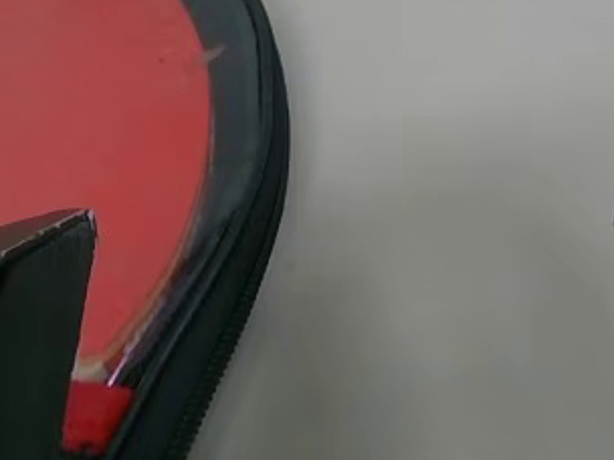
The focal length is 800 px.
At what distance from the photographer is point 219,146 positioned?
162 mm

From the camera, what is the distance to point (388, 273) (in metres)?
0.149

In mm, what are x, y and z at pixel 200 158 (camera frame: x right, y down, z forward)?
(-22, -15, 160)

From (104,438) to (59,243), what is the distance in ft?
0.121

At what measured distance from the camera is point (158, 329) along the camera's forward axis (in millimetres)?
131

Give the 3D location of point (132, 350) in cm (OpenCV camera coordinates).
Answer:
(-2.8, 1.9, 12.9)

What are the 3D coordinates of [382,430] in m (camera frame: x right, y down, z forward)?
(0.012, 0.031, 0.131)

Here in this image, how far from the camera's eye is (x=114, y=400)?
119 millimetres

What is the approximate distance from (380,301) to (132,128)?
6.3 cm

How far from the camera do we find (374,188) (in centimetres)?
16.3

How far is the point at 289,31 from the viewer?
0.198 metres

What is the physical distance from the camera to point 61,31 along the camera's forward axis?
18.3 centimetres

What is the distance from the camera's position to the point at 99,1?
18.7 centimetres

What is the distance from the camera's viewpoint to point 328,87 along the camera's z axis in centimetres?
18.5

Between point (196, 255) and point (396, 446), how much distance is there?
0.151 ft

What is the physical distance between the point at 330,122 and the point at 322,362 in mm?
60
